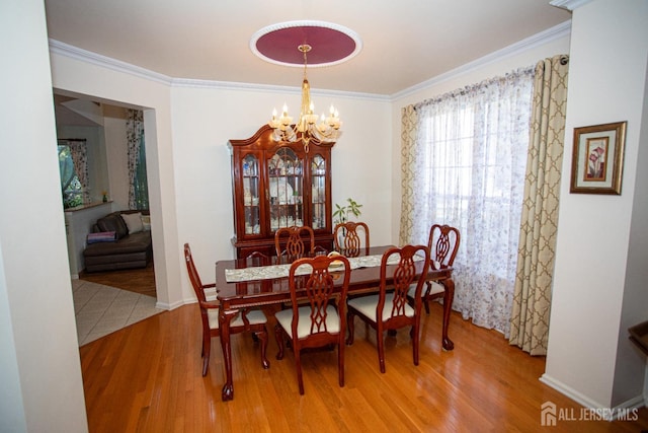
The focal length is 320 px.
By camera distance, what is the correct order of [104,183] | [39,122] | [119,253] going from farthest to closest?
[104,183], [119,253], [39,122]

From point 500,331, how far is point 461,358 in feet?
2.30

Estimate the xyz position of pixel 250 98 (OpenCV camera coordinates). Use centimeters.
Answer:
(-89, -143, 393)

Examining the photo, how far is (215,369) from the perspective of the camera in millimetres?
2582

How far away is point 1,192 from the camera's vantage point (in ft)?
3.74

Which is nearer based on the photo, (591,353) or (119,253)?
(591,353)

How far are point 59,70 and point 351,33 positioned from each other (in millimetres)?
2397

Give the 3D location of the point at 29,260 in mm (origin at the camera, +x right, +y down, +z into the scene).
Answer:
(-1146, 170, 1255)

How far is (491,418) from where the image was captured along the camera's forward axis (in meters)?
2.00

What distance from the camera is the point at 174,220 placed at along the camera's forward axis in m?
3.74

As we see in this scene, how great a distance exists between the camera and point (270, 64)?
317cm

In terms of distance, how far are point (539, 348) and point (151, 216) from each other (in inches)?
160

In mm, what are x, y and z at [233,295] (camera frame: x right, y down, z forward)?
(-610, 531, 2168)

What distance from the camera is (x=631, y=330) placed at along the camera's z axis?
1702mm

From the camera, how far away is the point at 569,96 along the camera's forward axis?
210 cm

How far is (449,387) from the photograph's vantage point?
2305mm

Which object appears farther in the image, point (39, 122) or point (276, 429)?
point (276, 429)

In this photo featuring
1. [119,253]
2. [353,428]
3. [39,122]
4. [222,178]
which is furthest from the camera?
[119,253]

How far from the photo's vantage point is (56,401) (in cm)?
138

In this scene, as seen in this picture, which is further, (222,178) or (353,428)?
(222,178)

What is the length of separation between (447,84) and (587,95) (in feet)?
5.79

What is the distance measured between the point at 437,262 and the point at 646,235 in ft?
4.73

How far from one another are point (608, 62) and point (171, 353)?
3789 millimetres
